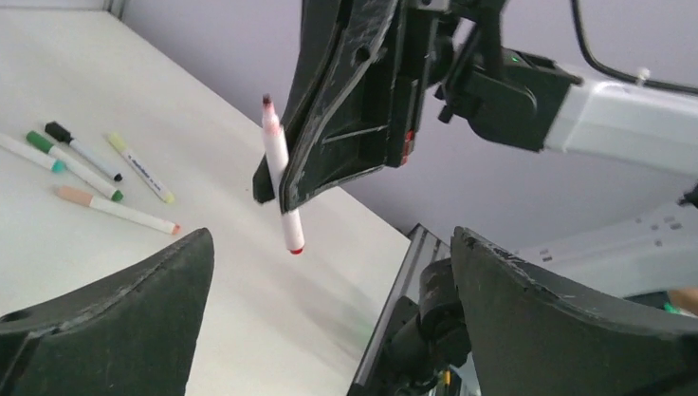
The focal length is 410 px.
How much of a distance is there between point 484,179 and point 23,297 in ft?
2.059

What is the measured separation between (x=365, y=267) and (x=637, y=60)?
47.7cm

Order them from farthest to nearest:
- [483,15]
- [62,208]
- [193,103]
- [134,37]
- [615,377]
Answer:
[134,37] > [193,103] > [62,208] > [483,15] > [615,377]

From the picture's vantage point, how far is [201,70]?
0.768m

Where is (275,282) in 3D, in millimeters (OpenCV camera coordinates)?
(-86, 98, 474)

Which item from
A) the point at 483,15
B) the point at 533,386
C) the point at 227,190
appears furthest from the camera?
the point at 227,190

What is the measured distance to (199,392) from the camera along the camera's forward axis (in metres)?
0.340

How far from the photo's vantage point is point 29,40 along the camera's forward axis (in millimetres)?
552

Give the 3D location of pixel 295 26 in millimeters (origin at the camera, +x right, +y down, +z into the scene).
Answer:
(-92, -294, 687)

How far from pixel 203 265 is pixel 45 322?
0.224 ft

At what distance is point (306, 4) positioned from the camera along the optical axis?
0.205m

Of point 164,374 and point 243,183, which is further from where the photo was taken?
point 243,183

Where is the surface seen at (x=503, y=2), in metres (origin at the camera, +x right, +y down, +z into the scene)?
(0.098, -0.125, 0.259)

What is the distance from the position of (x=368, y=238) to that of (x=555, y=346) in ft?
1.845

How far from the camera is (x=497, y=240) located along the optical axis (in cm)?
73.0

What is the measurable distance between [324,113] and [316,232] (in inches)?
16.08

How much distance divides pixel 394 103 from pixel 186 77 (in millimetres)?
601

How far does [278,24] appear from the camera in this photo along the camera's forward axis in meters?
0.692

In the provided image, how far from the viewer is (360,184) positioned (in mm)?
764

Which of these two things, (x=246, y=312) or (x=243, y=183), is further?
(x=243, y=183)

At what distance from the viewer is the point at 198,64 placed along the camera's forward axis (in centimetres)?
76.4

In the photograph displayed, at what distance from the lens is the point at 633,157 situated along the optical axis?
0.992ft
